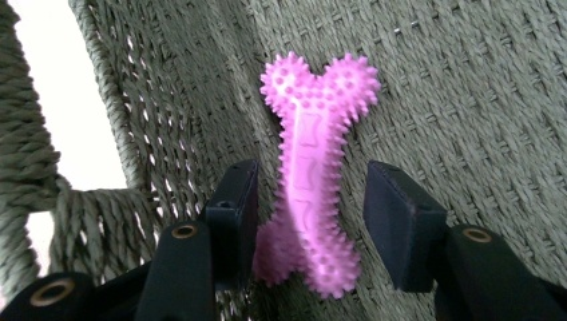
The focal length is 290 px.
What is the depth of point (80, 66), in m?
0.203
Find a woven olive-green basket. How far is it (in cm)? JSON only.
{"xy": [466, 123], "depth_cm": 15.0}
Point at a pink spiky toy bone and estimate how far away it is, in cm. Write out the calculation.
Pixel: (317, 103)
Edges: (311, 287), (320, 76)
Apparent span = √((320 − 311)² + (287 − 76)²) = 211 px
Real span ≈ 10.0 cm
Distance from the camera = focal length × real span / apparent span = 290 × 10.0 / 211 = 13.7 cm
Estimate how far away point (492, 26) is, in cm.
14.8
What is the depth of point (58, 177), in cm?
7.8
